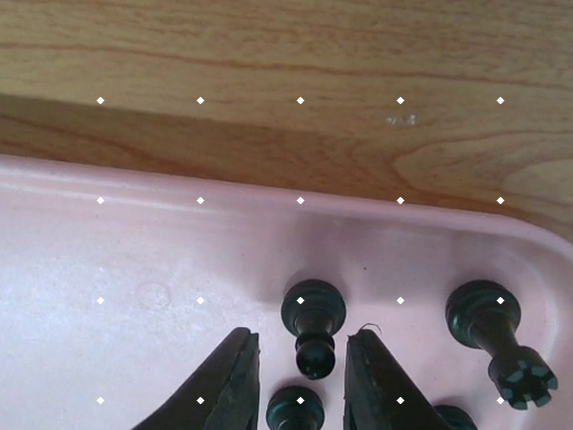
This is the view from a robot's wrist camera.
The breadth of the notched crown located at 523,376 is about 1.0 centimeters.
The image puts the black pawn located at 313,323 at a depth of 9.7 centimeters.
